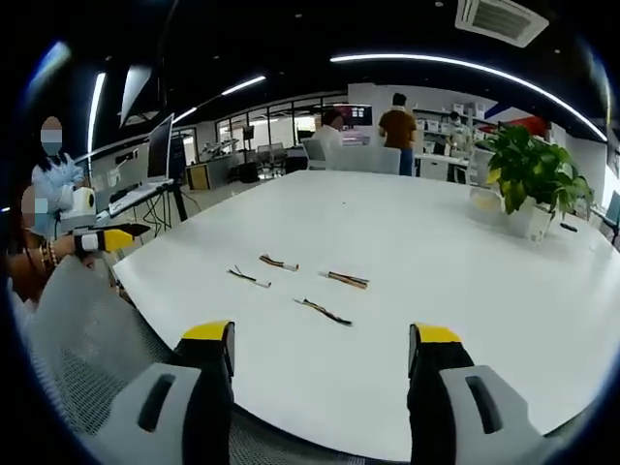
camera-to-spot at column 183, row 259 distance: 0.40 m
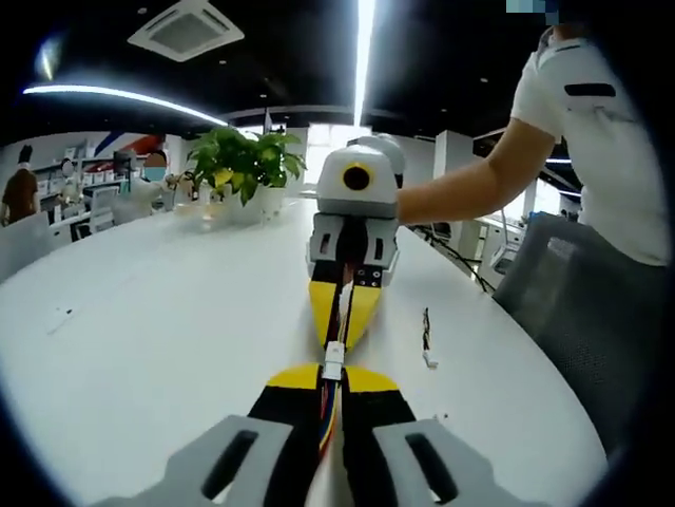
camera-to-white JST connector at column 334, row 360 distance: 0.12 m
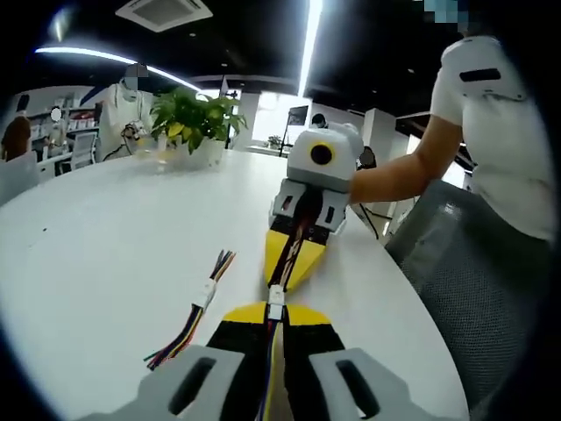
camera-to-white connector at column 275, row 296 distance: 0.13 m
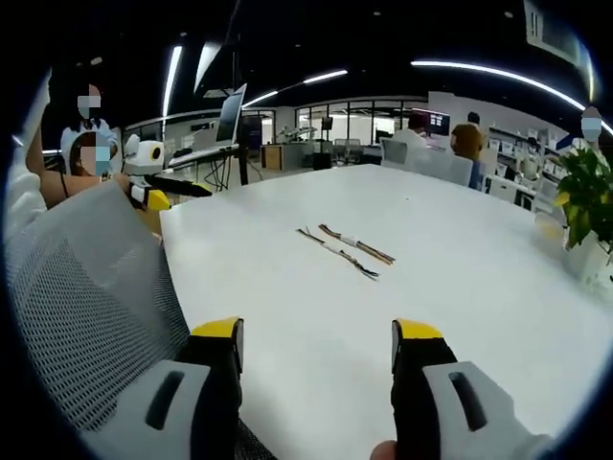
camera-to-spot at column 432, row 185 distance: 0.76 m
